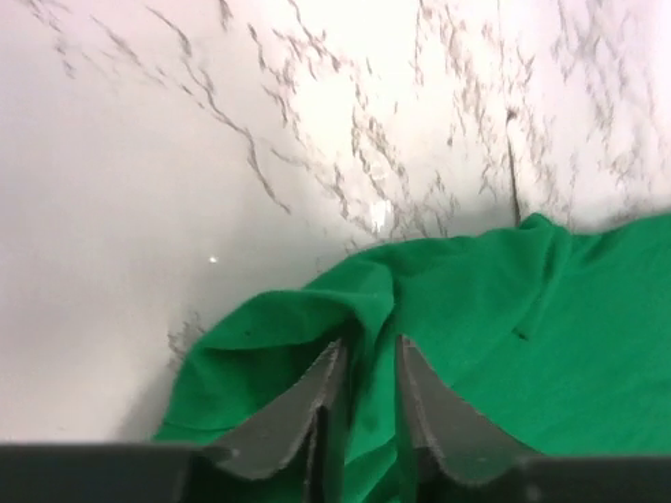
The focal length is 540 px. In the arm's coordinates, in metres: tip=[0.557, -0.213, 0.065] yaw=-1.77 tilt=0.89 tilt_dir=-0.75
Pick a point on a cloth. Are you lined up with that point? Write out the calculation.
Cloth: pixel (649, 335)
Where the gripper would land if it went straight down: (336, 337)
Offset right in the image ≈ 0.241 m
Offset up in the image ≈ -0.041 m
Image right, in the arm's axes = (cos(yaw), sin(yaw)) = (cos(-1.77), sin(-1.77)) = (-0.198, -0.980)
Image up, in the arm's axes = (-sin(yaw), cos(yaw)) = (0.980, -0.198)
Move = offset right * image right + offset up * image up = 0.241 * (-0.198, -0.980) + (-0.041) * (0.980, -0.198) = (-0.088, -0.228) m
New position = tip + move = (0.557, -0.213) + (-0.088, -0.228) = (0.469, -0.441) m
Length of the move = sqrt((-0.088)^2 + (-0.228)^2) = 0.244 m
Lined up (within 0.02 m)? 0.244 >= 0.02, so no
